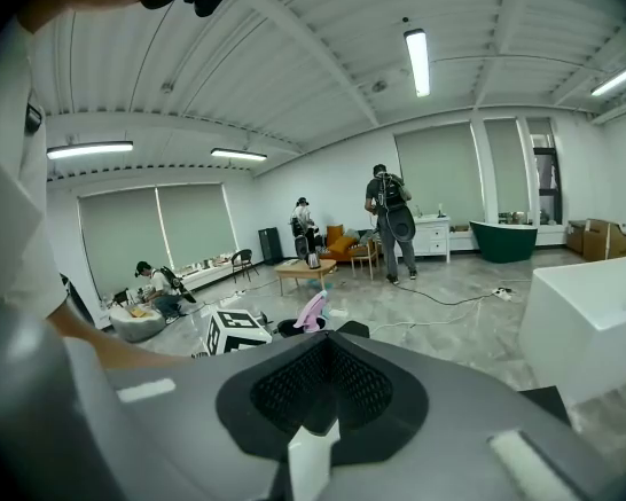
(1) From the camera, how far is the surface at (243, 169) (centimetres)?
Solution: It's 480.0 centimetres away.
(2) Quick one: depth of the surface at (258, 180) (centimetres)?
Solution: I'd say 516.3 centimetres.
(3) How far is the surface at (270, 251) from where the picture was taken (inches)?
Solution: Maybe 200.6 inches.
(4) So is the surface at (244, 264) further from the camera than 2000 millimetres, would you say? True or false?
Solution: true
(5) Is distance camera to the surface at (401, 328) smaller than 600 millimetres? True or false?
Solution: false
